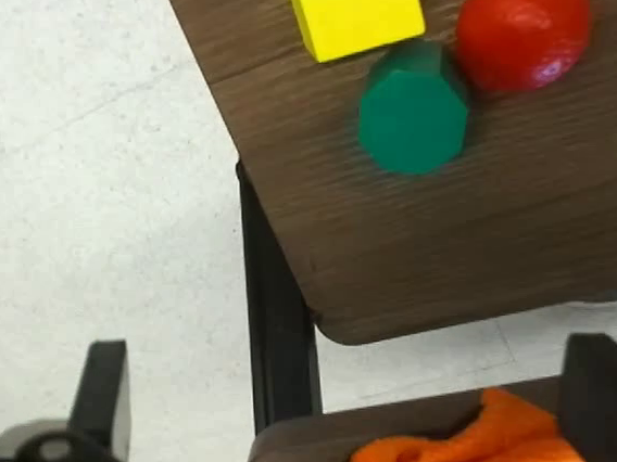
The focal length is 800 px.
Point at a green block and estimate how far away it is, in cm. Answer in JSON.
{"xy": [415, 108], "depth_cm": 27.8}
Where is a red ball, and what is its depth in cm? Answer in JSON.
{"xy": [526, 11], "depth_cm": 25.6}
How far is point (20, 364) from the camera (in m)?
1.420
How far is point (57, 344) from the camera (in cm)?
137.0
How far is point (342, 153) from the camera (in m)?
0.336
